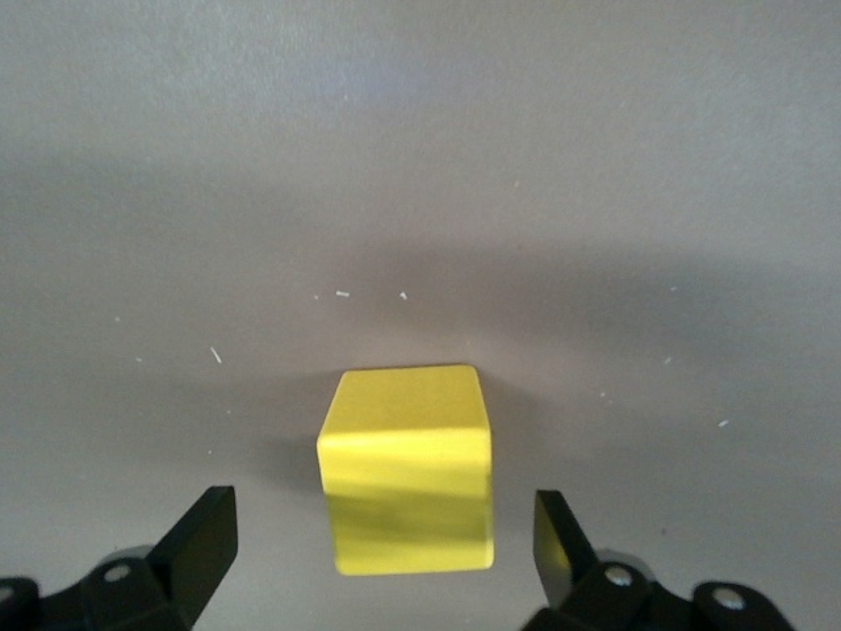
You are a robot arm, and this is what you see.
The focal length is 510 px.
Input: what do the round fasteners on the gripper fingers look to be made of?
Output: shiny metal, by the look of it
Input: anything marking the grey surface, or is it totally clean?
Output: It has small pale specks and flecks scattered over it.
Input: the yellow block at (409, 480) relative to the jaws, all three axes please
I need it in metres.
Output: 0.007 to the right, 0.016 up, 0.019 back
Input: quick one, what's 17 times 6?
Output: 17 times 6 is 102.
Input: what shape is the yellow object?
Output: roughly a cube, rounded edges
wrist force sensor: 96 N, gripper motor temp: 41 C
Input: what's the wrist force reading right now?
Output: The wrist force sensor reads 96 N.
